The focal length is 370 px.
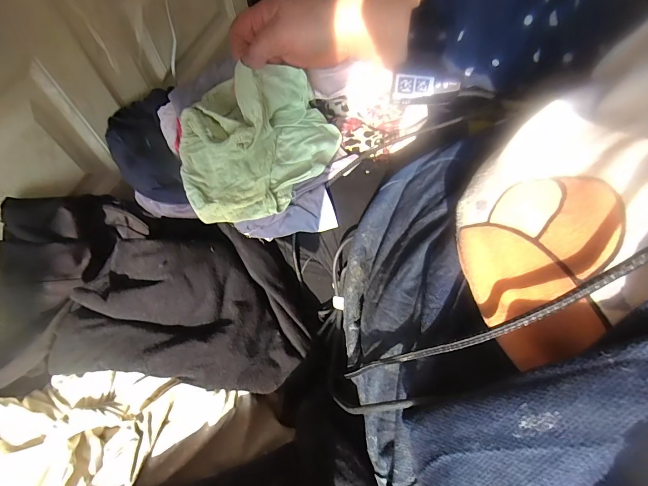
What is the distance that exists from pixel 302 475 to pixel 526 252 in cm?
22.2

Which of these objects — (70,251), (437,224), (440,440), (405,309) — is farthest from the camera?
(70,251)

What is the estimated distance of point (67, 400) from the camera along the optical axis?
36.2 cm

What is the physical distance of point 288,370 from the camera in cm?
36.9

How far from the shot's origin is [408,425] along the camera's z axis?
197mm

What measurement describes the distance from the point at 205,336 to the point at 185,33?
504 millimetres

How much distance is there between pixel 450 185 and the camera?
32.1 centimetres

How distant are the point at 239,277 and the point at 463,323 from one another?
0.257 metres

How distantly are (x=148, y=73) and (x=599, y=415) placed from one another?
0.630 meters

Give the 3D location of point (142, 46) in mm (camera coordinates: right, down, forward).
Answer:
(-250, -272, 507)

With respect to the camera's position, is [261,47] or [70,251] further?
[70,251]

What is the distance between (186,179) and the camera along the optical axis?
0.454 m

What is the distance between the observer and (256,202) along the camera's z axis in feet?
1.449

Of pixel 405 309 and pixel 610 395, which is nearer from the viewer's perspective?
pixel 610 395

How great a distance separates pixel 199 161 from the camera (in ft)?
1.531

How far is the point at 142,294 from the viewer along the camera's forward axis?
1.205 ft

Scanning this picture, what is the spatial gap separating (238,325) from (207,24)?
21.76 inches

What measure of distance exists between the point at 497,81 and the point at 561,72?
2.08 inches

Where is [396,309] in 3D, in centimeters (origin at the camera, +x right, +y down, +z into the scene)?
(5.5, 5.1, 28.0)

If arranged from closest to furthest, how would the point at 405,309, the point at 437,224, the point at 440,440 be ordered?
the point at 440,440, the point at 405,309, the point at 437,224

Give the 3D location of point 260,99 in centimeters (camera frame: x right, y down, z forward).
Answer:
(-6.8, -15.4, 39.3)

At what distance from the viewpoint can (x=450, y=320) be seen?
229mm

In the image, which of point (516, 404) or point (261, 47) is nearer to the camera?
point (516, 404)
